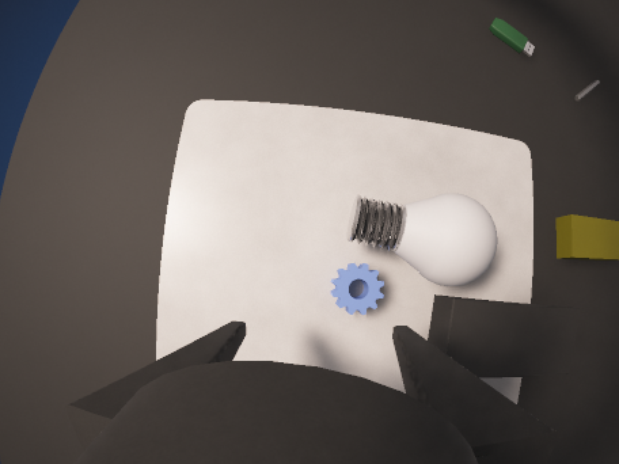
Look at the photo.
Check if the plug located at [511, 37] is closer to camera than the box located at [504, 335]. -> no
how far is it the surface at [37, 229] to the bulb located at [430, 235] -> about 27 cm
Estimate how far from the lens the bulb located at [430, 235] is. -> about 16 cm
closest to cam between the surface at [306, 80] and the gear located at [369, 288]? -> the gear located at [369, 288]
